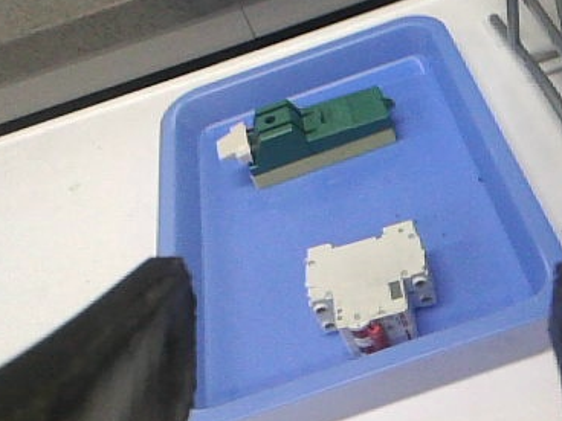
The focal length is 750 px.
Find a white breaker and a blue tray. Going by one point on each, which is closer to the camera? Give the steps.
White breaker: at (365, 286), depth ≈ 45.7 cm
Blue tray: at (451, 176), depth ≈ 55.7 cm
Depths: 45.7 < 55.7
Closer to the camera: white breaker
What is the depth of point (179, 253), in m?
0.54
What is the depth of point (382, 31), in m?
0.67
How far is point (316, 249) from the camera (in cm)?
48.8
